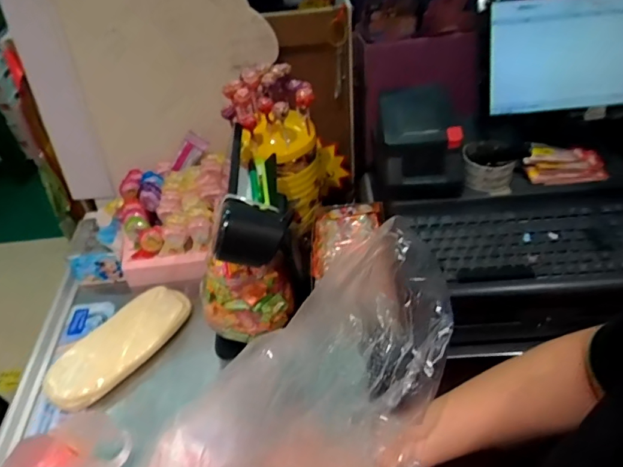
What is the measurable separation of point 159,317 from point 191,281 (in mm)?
96

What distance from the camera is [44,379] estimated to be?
28.60 inches

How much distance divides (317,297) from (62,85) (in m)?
0.663

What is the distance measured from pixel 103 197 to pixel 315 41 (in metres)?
0.502

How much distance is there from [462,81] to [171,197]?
2.125 ft

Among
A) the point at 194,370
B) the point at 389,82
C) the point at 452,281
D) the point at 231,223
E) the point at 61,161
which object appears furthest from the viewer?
the point at 389,82

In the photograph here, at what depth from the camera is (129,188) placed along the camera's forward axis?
0.877 m

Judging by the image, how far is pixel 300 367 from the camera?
1.473 ft

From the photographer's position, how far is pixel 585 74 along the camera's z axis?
27.47 inches

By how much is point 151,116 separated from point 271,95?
28.7 cm

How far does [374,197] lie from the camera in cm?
103.5

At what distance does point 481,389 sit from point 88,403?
555mm

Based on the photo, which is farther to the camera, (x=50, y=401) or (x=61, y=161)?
(x=61, y=161)

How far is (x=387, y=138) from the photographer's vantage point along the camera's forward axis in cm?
75.4

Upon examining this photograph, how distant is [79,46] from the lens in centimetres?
81.2

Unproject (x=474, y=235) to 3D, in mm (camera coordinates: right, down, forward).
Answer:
(240, 3, 706)

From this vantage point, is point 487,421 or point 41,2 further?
point 41,2

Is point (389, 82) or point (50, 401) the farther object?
point (389, 82)

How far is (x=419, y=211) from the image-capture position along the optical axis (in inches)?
29.55

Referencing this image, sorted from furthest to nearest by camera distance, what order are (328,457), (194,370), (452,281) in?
(194,370)
(452,281)
(328,457)

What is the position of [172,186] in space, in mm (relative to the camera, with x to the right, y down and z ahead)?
(-246, -83, 852)

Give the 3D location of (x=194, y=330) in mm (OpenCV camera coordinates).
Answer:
(-196, 163, 802)

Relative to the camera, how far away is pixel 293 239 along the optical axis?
711mm
